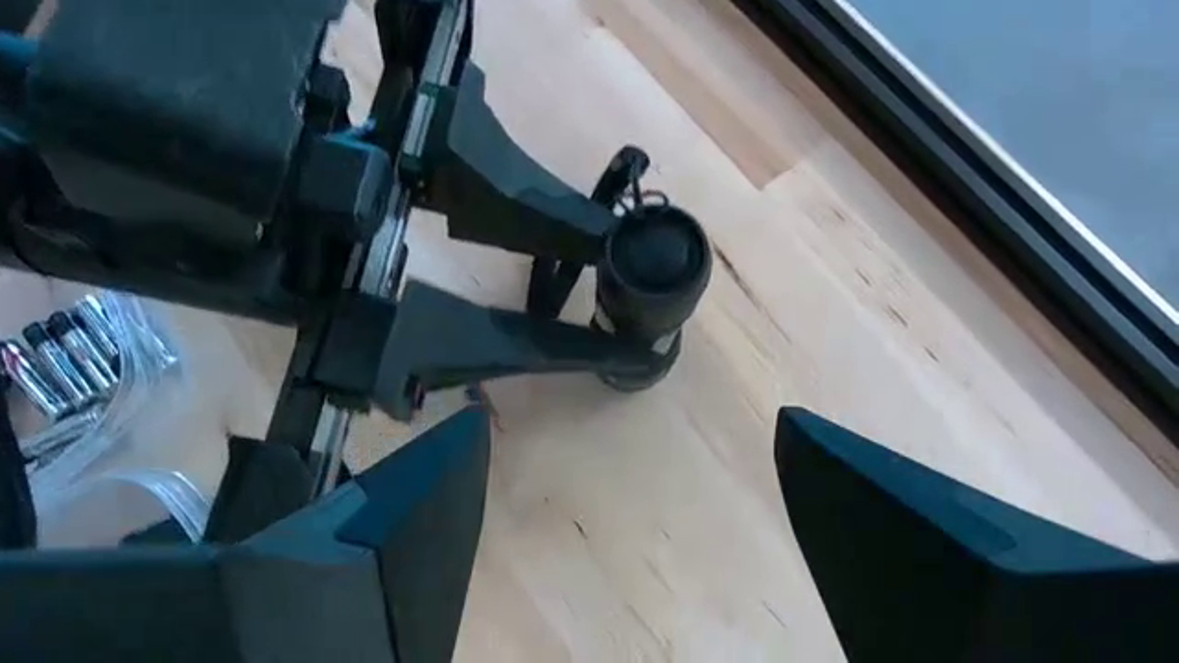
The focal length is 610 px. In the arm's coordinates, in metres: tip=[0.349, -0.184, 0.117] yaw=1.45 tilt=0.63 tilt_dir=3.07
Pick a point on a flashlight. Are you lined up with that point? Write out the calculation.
Flashlight: pixel (656, 267)
Going straight down, the gripper lands at: (628, 468)
Gap right in the picture ≈ 0.004 m
Gap up in the picture ≈ 0.040 m
Picture right, in the arm's axes = (cos(yaw), sin(yaw)) = (cos(1.45), sin(1.45)) = (0.121, 0.993)
Picture up, in the arm's axes = (-sin(yaw), cos(yaw)) = (-0.993, 0.121)
Move = gap right * picture right + gap up * picture up = 0.004 * (0.121, 0.993) + 0.040 * (-0.993, 0.121) = (-0.039, 0.009) m
New position = tip + move = (0.349, -0.184) + (-0.039, 0.009) = (0.310, -0.175) m
Length of the move = sqrt((-0.039)^2 + 0.009^2) = 0.040 m
Lined up (within 0.02 m)? 0.040 >= 0.02, so no
